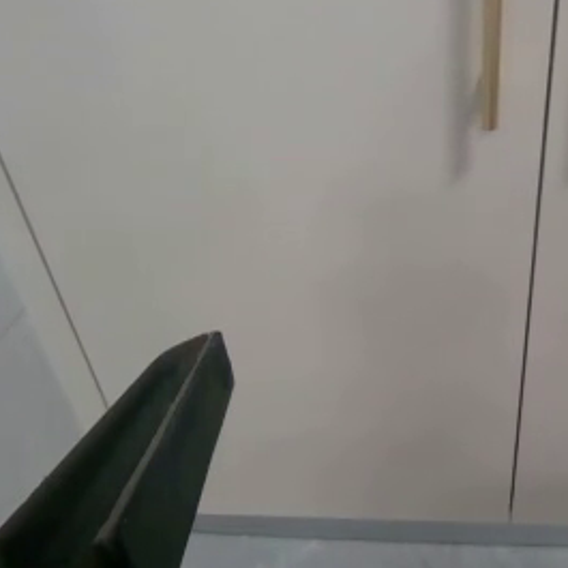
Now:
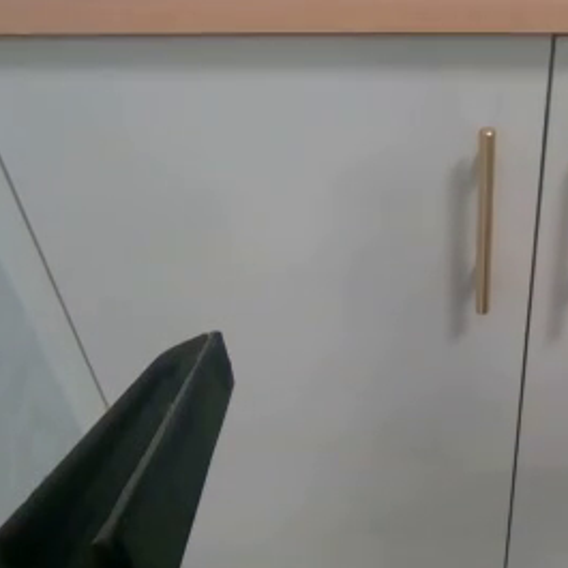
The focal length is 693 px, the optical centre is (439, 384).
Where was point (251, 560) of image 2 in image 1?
[227, 481]
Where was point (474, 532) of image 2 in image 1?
[478, 441]
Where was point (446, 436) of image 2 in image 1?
[447, 313]
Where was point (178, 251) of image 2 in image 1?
[130, 64]
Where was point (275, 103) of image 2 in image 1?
out of view
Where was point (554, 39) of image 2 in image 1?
out of view
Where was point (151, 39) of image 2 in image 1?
out of view
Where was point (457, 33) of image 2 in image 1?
out of view
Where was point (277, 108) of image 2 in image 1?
out of view
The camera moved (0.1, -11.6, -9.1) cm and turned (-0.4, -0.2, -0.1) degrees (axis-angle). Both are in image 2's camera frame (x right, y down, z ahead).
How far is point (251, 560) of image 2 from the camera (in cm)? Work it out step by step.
In image 1: (227, 481)
Lens distortion: small
Without the rotation = (227, 481) rotated by (0.4, 0.2, 0.1) degrees = (230, 476)
Shift in y = 476 − 560 = -84 px
Pixels from centre = 476 − 384 = 92 px
Depth = (focal length × move down − pixels from centre × move ahead) ÷ shift = (693 × (-11.6) − 92 × (-9.1)) ÷ (-84) = (-8038.8 − (-837.2)) ÷ (-84) = -7201.6 ÷ (-84) = 85.7 cm
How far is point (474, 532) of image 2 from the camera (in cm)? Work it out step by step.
In image 1: (478, 441)
Lens distortion: small
Without the rotation = (478, 441) rotated by (0.4, 0.2, 0.1) degrees = (480, 436)
Shift in y = 436 − 532 = -96 px
Pixels from centre = 436 − 384 = 52 px
Depth = (focal length × move down − pixels from centre × move ahead) ÷ shift = (693 × (-11.6) − 52 × (-9.1)) ÷ (-96) = (-8038.8 − (-473.2)) ÷ (-96) = -7565.6 ÷ (-96) = 78.8 cm
